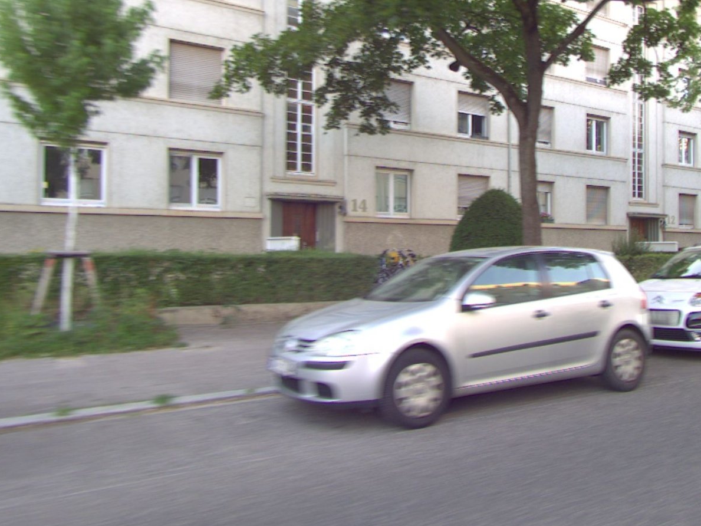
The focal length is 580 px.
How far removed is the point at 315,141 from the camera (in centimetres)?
1909

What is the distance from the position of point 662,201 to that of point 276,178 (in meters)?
20.0

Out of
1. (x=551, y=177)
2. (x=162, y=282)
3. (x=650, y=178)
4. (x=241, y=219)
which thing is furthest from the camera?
(x=650, y=178)

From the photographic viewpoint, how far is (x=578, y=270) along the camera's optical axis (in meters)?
5.99

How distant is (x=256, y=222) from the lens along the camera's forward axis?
1785 centimetres

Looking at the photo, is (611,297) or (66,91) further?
(66,91)

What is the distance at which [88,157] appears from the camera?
2074 cm

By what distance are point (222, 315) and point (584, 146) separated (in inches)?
806

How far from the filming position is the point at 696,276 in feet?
26.2

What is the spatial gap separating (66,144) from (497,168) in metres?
17.4

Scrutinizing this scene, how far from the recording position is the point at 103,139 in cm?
1581

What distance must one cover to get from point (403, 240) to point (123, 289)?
1216cm

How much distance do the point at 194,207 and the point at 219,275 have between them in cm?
710

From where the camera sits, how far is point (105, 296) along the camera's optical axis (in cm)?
955

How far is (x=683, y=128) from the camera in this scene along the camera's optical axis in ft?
93.8

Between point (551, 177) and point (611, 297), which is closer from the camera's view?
point (611, 297)

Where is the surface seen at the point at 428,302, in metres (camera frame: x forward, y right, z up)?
(4.94, 0.67, -0.33)

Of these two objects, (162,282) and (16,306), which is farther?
(162,282)

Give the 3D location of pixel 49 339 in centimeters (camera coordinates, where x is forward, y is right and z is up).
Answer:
(778, -390, -94)

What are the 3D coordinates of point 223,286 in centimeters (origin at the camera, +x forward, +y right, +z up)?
(1045, -225, -39)

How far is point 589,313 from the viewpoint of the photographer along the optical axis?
575 centimetres

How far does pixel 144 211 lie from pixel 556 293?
1335 cm

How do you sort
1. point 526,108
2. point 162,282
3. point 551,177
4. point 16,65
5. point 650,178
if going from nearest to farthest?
point 16,65 → point 162,282 → point 526,108 → point 551,177 → point 650,178
